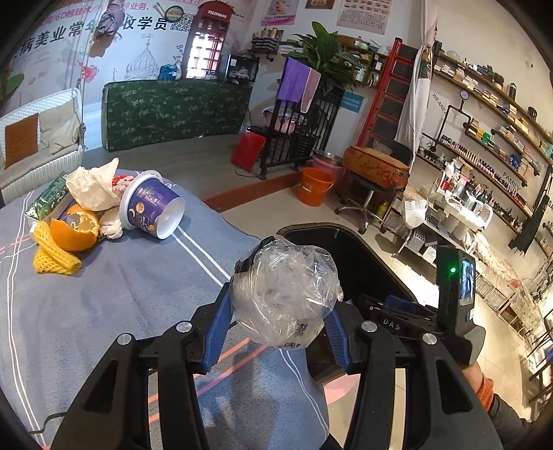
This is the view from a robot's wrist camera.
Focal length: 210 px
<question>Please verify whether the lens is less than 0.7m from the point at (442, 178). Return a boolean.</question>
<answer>False</answer>
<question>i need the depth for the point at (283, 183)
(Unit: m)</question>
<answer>1.85m.</answer>
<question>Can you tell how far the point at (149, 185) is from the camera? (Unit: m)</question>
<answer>0.23m.</answer>
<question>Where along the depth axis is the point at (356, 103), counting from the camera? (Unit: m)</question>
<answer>1.80m.</answer>
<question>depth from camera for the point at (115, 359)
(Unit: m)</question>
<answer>0.05m.</answer>
